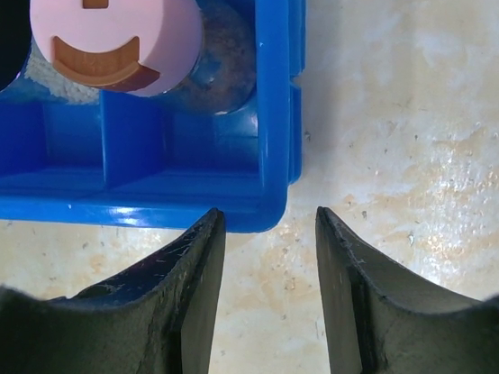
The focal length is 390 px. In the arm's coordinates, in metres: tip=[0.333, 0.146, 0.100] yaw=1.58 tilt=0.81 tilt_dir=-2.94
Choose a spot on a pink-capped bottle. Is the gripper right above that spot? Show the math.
Pink-capped bottle: at (139, 37)
Going straight down, the gripper lands at: (270, 215)
Gap right in the picture ≈ -0.035 m
Gap up in the picture ≈ 0.061 m
Picture right, in the arm's axes = (cos(yaw), sin(yaw)) = (cos(1.58), sin(1.58)) = (-0.009, 1.000)
Picture up, in the arm's axes = (-sin(yaw), cos(yaw)) = (-1.000, -0.009)
Move = gap right × picture right + gap up × picture up = -0.035 × (-0.009, 1.000) + 0.061 × (-1.000, -0.009) = (-0.061, -0.036) m
Goal = tip + move = (0.333, 0.146) + (-0.061, -0.036) = (0.272, 0.110) m
Distance to move = √((-0.061)² + (-0.036)²) = 0.071 m
Lined up (within 0.02 m)? 0.071 ≥ 0.02, so no
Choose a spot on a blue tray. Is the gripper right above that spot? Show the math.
Blue tray: at (117, 163)
Going straight down, the gripper lands at: (270, 215)
Gap right in the picture ≈ -0.084 m
Gap up in the picture ≈ 0.016 m
Picture right, in the arm's axes = (cos(yaw), sin(yaw)) = (cos(1.58), sin(1.58)) = (-0.009, 1.000)
Picture up, in the arm's axes = (-sin(yaw), cos(yaw)) = (-1.000, -0.009)
Move = gap right × picture right + gap up × picture up = -0.084 × (-0.009, 1.000) + 0.016 × (-1.000, -0.009) = (-0.015, -0.084) m
Goal = tip + move = (0.333, 0.146) + (-0.015, -0.084) = (0.318, 0.062) m
Distance to move = √((-0.015)² + (-0.084)²) = 0.085 m
Lined up (within 0.02 m)? 0.085 ≥ 0.02, so no
